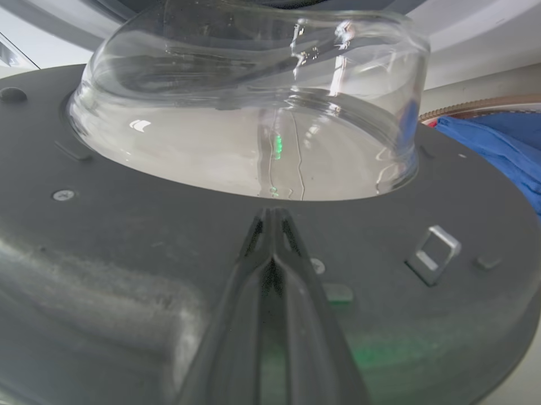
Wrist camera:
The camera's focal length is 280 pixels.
Could you check which is nearer to the camera, the point at 465,100 or the point at 516,66? Answer in JSON.
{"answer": "point at 516,66"}
What is the depth value of the point at 522,169? (in millimetres) Answer in JSON.
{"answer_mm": 368}
What's the z-distance of the point at 463,134 from the camera? (in millimetres) Answer in JSON.
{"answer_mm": 415}
